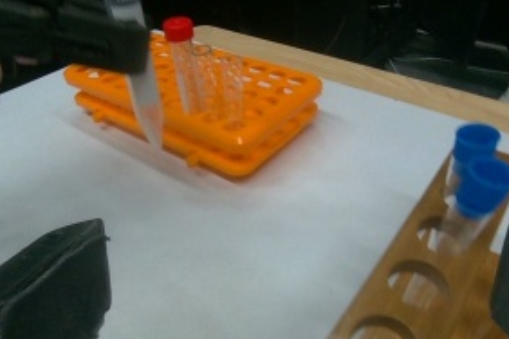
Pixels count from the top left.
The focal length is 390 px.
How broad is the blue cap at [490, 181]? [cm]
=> around 1.4 cm
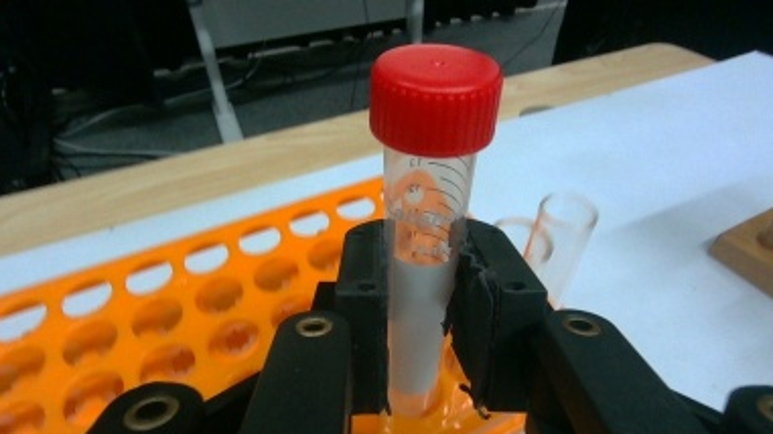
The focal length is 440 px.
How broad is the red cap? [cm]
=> around 1.9 cm
